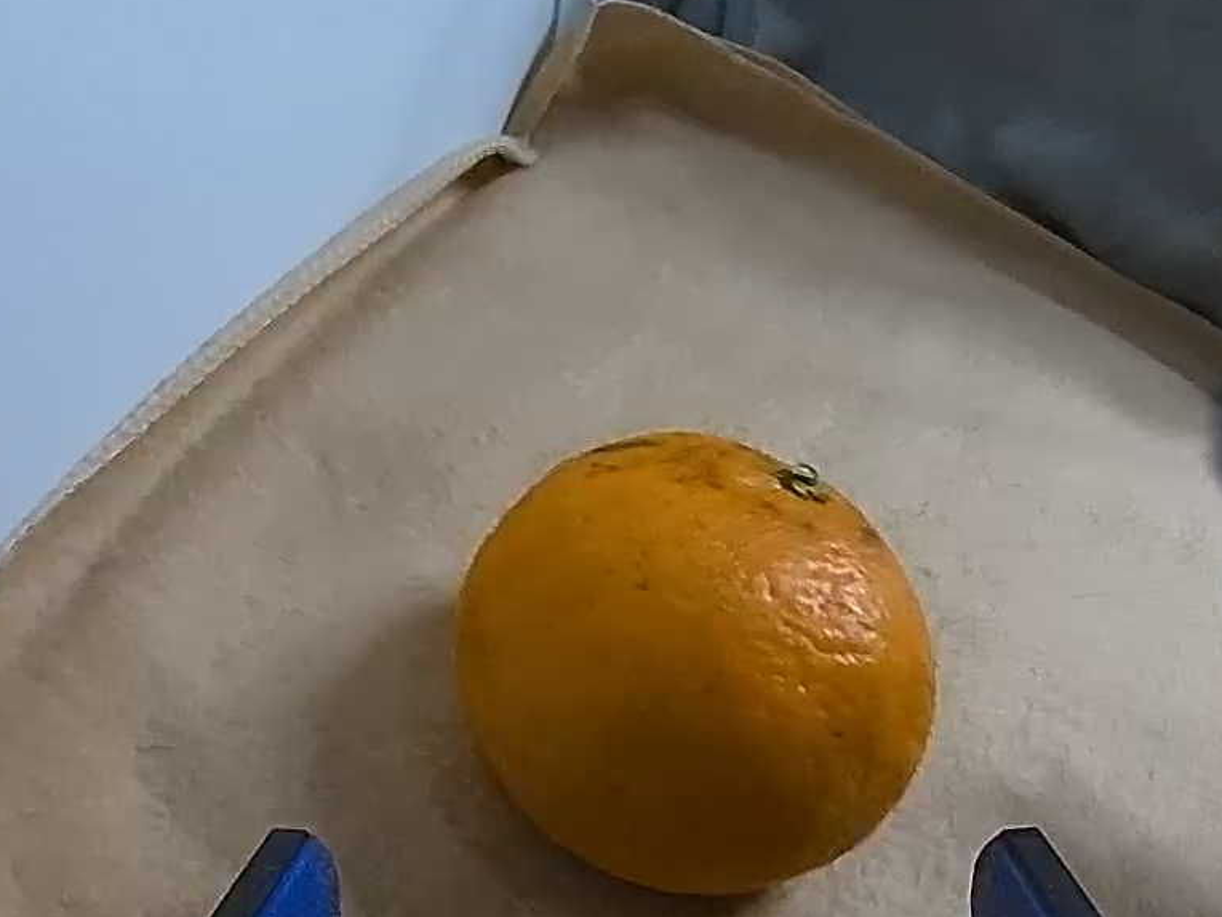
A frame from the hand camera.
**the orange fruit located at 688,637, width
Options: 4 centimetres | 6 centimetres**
6 centimetres

